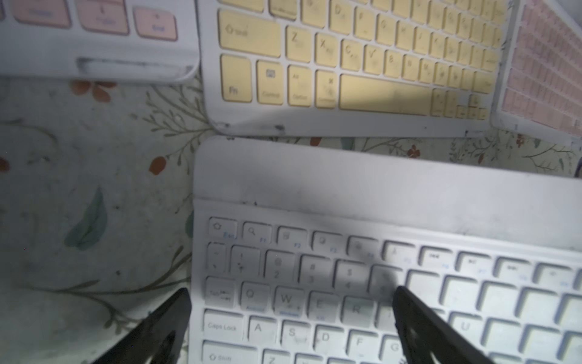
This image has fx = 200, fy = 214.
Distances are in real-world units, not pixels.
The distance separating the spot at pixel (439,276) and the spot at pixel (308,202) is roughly 3.2 inches.
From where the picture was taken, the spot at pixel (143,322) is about 2.8 inches away.
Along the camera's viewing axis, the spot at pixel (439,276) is 4.3 inches out.
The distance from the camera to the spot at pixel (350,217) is 4.0 inches.
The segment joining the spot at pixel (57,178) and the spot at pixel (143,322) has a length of 2.4 inches.
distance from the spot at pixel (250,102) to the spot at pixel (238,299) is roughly 3.7 inches
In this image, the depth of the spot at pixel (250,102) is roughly 4.0 inches.
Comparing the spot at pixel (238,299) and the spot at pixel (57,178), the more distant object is the spot at pixel (238,299).
